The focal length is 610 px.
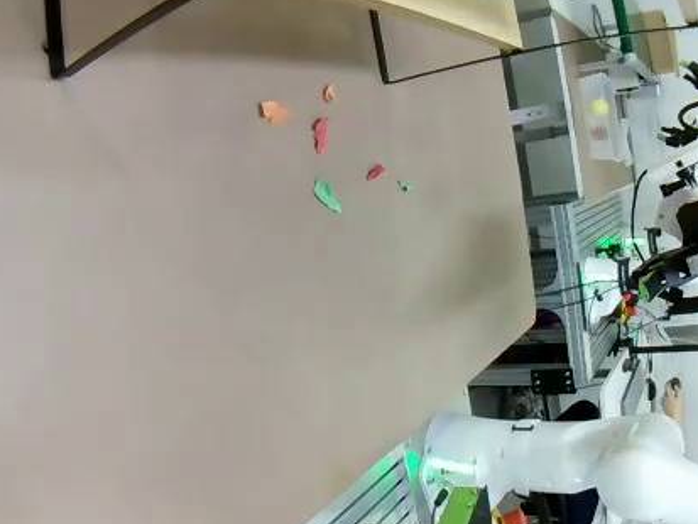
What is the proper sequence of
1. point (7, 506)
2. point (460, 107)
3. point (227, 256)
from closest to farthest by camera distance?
point (7, 506) → point (227, 256) → point (460, 107)

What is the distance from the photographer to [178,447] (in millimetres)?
427

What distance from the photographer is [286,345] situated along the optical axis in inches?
22.47

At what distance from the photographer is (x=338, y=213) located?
2.154ft

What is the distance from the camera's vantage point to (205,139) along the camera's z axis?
1.649 ft

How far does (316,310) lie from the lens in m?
0.62

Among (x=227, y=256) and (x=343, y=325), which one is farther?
(x=343, y=325)

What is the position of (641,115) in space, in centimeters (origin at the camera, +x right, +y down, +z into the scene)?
(117.6, -63.3, 226.7)

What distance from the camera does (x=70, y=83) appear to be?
376 millimetres

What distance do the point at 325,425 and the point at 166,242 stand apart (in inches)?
10.28

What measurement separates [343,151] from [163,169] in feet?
0.85

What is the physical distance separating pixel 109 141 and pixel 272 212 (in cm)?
19.8

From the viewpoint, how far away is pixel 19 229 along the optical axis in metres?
0.33

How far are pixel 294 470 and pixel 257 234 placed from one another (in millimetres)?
223

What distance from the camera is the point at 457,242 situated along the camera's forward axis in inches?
32.81

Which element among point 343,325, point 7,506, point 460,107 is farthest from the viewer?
point 460,107

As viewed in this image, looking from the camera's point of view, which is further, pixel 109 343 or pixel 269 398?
pixel 269 398

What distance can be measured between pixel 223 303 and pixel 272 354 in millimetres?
80

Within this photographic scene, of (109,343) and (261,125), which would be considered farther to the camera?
(261,125)

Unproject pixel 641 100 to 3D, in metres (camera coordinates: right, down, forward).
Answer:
(1.170, -0.694, 2.249)

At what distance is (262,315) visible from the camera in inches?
21.39

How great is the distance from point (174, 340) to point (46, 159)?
0.542 feet

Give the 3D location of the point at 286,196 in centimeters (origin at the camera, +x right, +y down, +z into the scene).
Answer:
(-6.1, -6.4, 59.4)
